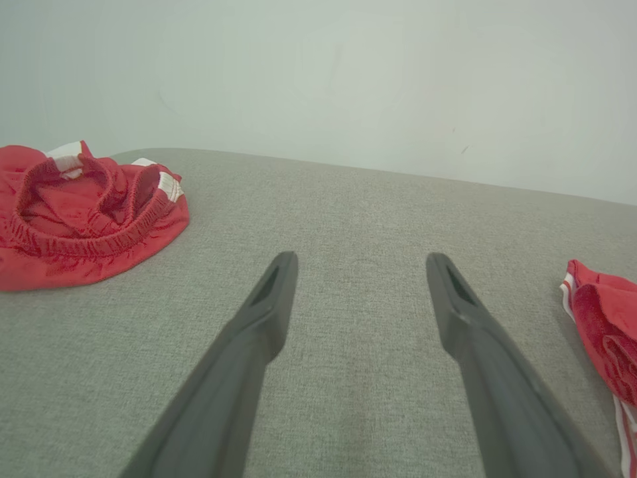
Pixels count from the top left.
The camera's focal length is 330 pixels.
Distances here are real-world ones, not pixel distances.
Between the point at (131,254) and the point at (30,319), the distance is 2.9in.
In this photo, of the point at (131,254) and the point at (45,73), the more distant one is the point at (45,73).
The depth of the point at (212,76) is 23.4in.
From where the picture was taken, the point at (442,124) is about 23.4in away.
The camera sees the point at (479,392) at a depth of 2.6in.
